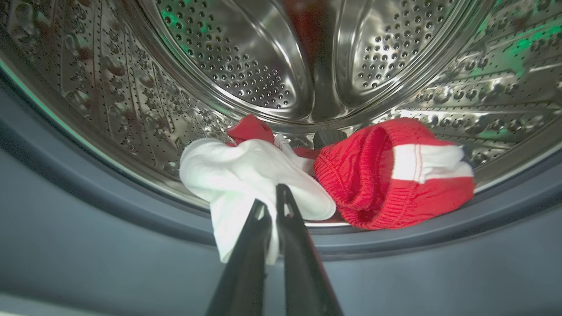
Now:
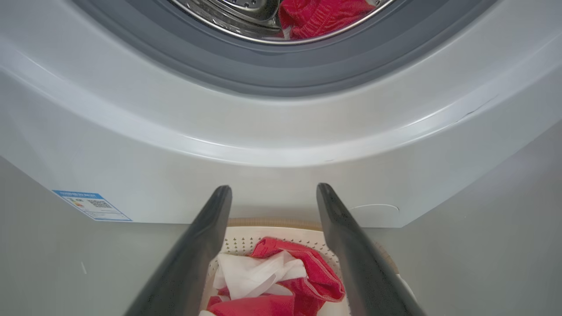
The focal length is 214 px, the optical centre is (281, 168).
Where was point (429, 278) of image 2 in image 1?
out of view
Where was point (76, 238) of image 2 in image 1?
out of view
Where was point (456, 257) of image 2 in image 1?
out of view
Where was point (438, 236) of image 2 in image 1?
out of view
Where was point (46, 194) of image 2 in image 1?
out of view
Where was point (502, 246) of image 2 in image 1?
out of view
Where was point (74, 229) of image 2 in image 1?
out of view
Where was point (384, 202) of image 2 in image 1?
out of view
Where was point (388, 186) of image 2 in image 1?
out of view
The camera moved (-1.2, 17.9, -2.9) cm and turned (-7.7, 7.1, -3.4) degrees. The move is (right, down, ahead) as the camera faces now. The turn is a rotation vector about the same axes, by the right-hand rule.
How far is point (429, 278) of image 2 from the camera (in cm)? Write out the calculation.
Same point in image 1: out of view, so can't triangulate
Depth ≈ 41.9 cm
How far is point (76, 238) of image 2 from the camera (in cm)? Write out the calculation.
Same point in image 1: out of view, so can't triangulate
Depth ≈ 34.1 cm
